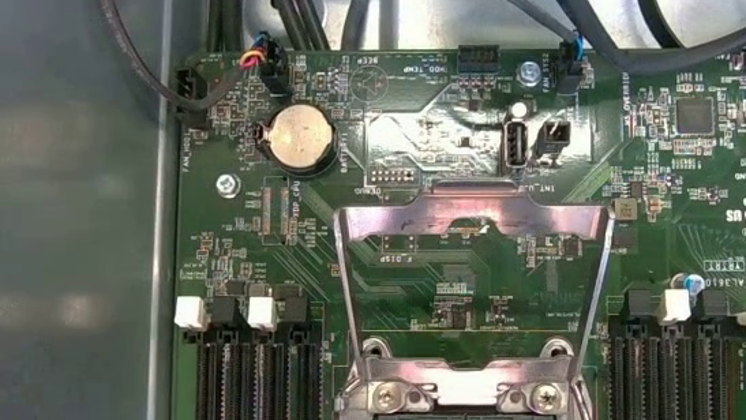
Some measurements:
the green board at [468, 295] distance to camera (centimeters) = 16.6
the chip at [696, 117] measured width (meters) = 0.011
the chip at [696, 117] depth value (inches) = 6.6
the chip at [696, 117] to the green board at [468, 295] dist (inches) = 3.6
